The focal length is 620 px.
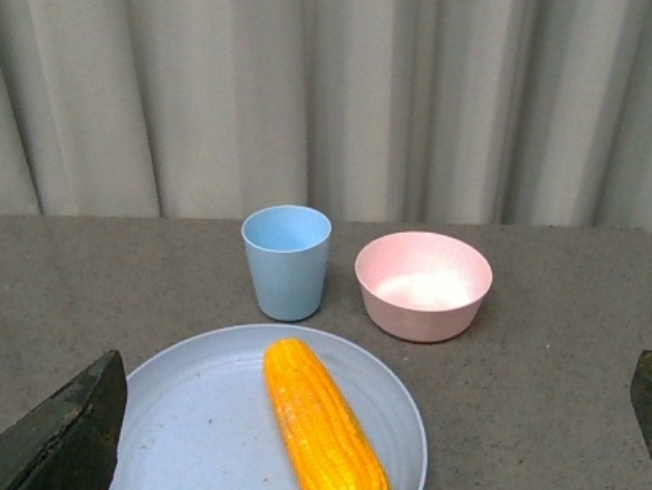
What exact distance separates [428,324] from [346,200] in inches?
9.38

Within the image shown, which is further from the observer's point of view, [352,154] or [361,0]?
[352,154]

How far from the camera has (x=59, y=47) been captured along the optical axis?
56.8cm

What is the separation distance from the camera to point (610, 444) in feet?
1.443

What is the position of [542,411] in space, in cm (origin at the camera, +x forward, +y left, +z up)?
(46.6, -16.2, -12.4)

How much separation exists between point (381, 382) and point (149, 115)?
382mm

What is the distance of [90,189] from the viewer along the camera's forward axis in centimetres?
67.6

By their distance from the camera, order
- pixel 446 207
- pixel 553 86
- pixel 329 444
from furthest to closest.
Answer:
pixel 446 207 > pixel 553 86 > pixel 329 444

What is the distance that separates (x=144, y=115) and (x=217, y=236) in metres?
0.150

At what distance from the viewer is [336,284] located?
0.605 meters

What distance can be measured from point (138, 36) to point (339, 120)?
0.725ft

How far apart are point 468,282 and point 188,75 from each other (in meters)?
0.344

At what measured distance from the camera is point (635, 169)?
696 mm

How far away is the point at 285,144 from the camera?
645 millimetres

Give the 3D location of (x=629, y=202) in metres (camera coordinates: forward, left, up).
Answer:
(0.715, -0.351, 0.049)

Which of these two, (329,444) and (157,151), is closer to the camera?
(329,444)

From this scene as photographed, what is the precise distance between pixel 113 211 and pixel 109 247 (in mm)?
61

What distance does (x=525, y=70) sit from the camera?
0.644m

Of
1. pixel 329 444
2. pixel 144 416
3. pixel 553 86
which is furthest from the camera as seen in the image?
pixel 553 86

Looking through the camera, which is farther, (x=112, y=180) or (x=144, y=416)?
(x=112, y=180)

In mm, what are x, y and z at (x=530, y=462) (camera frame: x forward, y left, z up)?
(426, -139, -149)

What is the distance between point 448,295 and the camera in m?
0.577

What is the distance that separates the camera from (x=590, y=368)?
0.504 metres
